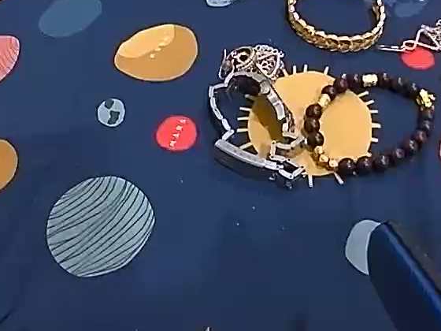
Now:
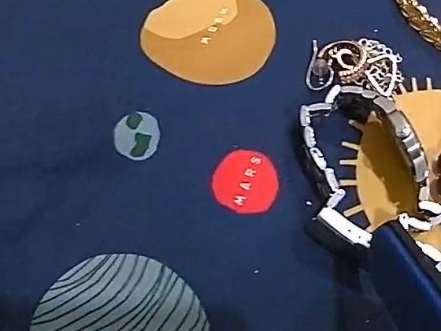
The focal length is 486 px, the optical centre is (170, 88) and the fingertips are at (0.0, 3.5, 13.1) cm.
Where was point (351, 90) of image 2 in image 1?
[241, 74]
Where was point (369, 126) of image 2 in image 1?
[258, 97]
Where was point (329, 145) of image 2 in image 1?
[229, 108]
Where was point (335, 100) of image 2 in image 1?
[231, 81]
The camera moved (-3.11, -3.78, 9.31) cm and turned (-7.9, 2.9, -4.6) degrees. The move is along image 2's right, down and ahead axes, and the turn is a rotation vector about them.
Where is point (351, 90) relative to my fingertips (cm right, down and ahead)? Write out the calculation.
In image 1: (241, 74)
Lens distortion: noticeable, but triangulation still works here
With the camera's turn undone = (241, 74) rotated by (7.9, -2.9, 4.6) degrees = (220, 11)
Parallax in x = 220 − 351 = -131 px
Pixels from centre = 220 − 170 = 50 px
Depth = (focal length × move right − pixels from centre × move ahead) ÷ parallax = (486 × (-3.11) − 50 × 9.31) ÷ (-131) = (-1511.46 − 465.5) ÷ (-131) = -1976.96 ÷ (-131) = 15.1 cm
Right of the camera ≈ 5.9 cm
Down from the camera ≈ 0.1 cm
From the fingertips = (right, down, depth) − fingertips = (5.9, 0.1, 15.1) − (0.0, 3.5, 13.1) = (5.9, -3.4, 2.0) cm
Would the fingertips close on that exact spot? no
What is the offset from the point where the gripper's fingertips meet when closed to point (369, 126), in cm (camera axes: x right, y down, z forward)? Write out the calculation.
In image 1: (258, 97)
Lens distortion: too large to triangulate
Estimated depth ≈ 14.6 cm
Right of the camera ≈ 6.4 cm
Down from the camera ≈ 1.2 cm
From the fingertips = (right, down, depth) − fingertips = (6.4, 1.2, 14.6) − (0.0, 3.5, 13.1) = (6.4, -2.3, 1.5) cm
Would the fingertips close on that exact spot? no
